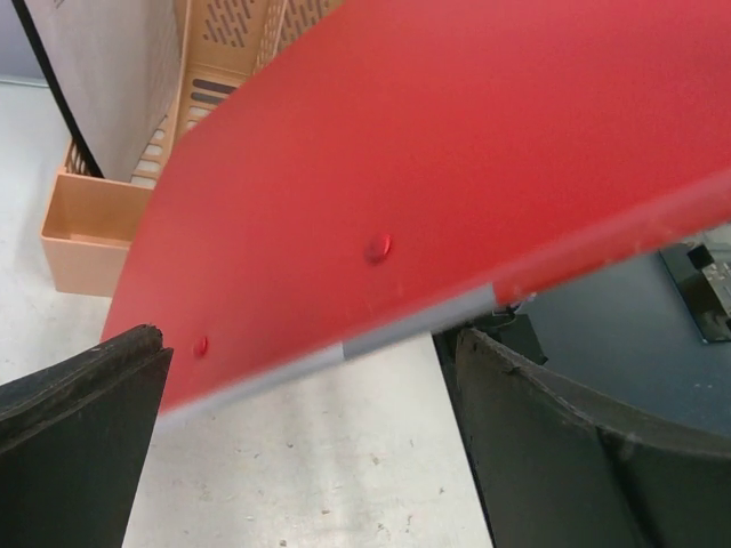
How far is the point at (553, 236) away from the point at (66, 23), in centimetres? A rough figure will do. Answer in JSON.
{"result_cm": 40}

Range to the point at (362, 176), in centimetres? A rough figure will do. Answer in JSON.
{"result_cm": 15}

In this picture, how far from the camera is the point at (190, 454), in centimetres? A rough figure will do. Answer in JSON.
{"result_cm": 39}

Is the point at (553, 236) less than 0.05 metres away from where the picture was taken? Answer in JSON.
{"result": false}

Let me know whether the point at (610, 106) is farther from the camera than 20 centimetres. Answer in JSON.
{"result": false}

